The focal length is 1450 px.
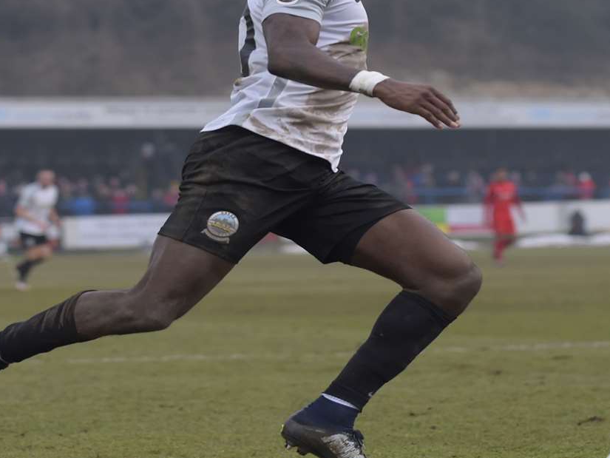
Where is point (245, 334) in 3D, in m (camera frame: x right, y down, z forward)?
(-0.52, 0.92, 12.67)

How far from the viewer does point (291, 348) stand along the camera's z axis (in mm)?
11310

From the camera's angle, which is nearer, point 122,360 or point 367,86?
point 367,86

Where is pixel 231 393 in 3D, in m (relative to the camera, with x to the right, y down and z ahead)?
(-0.43, 0.95, 8.38)

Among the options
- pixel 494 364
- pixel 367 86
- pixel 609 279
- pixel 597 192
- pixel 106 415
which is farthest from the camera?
pixel 597 192

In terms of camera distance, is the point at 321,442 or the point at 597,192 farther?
the point at 597,192

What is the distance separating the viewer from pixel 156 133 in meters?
50.6

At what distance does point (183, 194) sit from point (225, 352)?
6000mm

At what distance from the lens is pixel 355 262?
533cm

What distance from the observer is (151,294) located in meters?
5.03

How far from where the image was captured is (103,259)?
35.2 m

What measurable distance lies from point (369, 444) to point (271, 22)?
7.48ft

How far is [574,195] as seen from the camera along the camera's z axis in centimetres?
5079

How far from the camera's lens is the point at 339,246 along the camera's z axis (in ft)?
17.2

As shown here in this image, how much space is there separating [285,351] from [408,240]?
598 cm

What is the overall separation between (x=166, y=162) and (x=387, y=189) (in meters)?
7.71

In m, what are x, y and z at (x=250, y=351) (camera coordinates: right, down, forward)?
(-0.42, 0.93, 11.13)

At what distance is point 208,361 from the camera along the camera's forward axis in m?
10.4

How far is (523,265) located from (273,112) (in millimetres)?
21948

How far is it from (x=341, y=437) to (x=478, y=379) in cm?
405

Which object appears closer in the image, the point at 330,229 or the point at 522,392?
the point at 330,229

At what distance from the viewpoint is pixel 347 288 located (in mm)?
19965

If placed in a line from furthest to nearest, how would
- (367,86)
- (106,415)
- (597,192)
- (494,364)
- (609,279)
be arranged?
(597,192) → (609,279) → (494,364) → (106,415) → (367,86)
